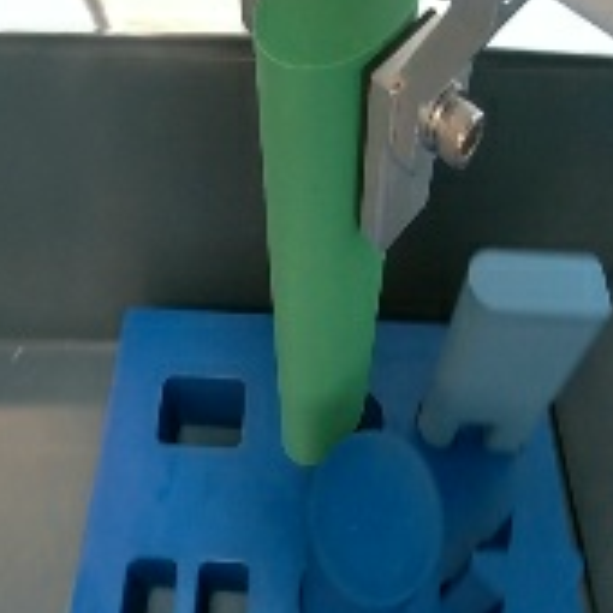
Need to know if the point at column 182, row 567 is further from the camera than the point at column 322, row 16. Yes.
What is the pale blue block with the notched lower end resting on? A blue board with holes
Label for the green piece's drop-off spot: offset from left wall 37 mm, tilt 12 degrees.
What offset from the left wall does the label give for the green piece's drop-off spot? The label gives an offset of 37 mm from the left wall.
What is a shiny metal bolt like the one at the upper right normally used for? Fastening parts together
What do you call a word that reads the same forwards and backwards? A word that reads the same in both directions is called a palindrome.
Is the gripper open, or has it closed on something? Closed on the green cylinder
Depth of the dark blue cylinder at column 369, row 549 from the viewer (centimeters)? About 16.8 cm from the camera.
